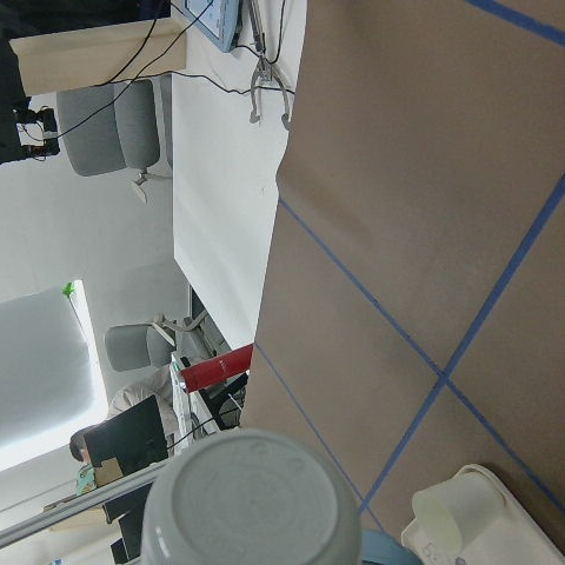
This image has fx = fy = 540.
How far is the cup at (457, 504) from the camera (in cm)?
65.2
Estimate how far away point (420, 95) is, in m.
0.584
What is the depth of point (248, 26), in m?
1.037
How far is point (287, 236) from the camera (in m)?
0.939
